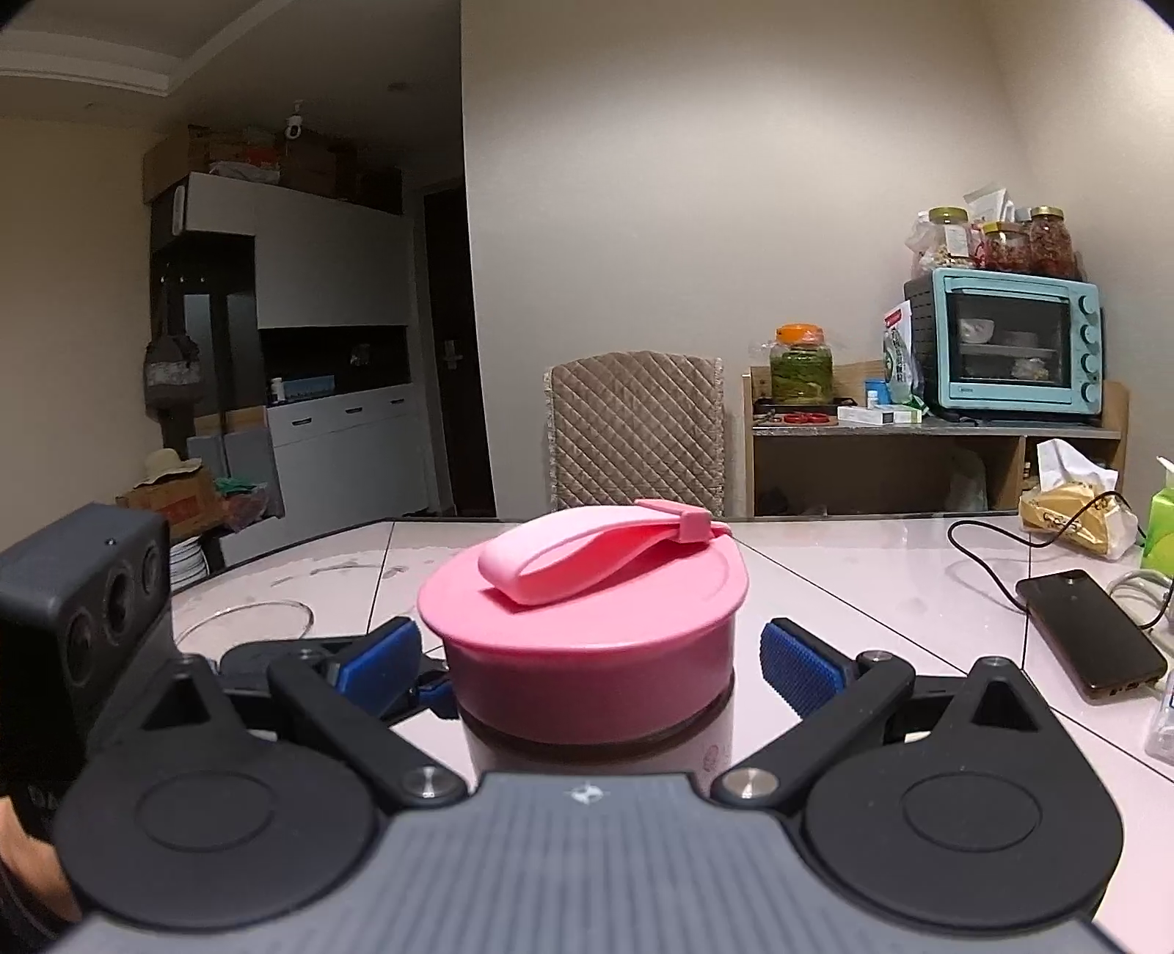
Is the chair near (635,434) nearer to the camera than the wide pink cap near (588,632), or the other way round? wide pink cap
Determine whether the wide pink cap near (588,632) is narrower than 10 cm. Yes.
